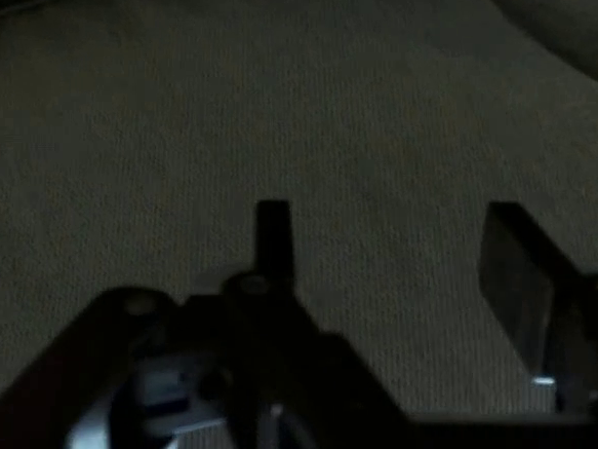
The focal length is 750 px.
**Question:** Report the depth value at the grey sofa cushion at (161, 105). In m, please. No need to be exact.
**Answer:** roughly 0.45 m

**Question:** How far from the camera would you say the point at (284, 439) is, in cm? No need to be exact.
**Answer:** roughly 10 cm

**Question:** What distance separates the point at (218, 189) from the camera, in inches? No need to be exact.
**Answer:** roughly 17 in

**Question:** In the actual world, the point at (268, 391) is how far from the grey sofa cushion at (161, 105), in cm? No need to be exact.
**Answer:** roughly 37 cm

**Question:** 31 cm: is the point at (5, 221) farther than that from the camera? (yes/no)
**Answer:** yes

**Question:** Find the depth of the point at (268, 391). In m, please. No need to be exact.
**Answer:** roughly 0.10 m

